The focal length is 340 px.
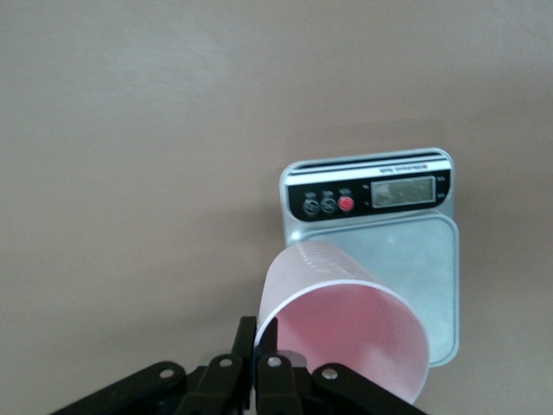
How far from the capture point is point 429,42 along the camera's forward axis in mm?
270

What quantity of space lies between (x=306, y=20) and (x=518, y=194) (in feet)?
0.802

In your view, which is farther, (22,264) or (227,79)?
(22,264)

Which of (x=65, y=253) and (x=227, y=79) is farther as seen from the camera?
(x=65, y=253)

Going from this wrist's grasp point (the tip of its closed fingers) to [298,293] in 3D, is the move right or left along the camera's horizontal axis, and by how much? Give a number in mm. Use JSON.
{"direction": "right", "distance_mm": 18}

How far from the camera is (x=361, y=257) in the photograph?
27.2 cm

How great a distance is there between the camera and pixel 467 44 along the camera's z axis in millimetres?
272

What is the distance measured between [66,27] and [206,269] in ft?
0.721

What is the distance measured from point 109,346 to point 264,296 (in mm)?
225

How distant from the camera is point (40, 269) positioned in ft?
0.958

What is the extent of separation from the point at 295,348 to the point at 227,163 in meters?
0.157

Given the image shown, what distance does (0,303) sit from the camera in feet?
0.973

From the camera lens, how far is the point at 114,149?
27.3 cm

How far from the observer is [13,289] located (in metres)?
0.294

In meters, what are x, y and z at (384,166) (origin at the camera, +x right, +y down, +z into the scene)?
(0.083, -0.036, 0.266)

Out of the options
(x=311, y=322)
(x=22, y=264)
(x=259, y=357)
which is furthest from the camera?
(x=22, y=264)

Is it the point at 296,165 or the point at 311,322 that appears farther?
the point at 296,165

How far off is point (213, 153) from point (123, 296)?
0.155 m

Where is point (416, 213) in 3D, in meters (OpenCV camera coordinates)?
(0.113, 0.002, 0.275)

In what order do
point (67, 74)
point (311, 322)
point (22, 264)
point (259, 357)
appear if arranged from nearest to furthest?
point (259, 357)
point (311, 322)
point (67, 74)
point (22, 264)

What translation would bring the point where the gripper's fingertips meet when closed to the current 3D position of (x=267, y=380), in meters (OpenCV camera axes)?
(0.007, -0.008, -0.058)

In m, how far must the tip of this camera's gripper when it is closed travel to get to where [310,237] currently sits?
0.117

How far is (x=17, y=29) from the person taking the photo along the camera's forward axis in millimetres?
248

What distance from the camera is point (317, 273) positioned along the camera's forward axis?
6.04 inches

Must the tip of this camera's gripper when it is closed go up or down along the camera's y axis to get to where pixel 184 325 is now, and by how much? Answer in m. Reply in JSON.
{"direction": "down", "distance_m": 0.045}

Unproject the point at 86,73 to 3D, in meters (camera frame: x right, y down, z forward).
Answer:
(-0.150, -0.107, 0.259)

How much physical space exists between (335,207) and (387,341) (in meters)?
0.118
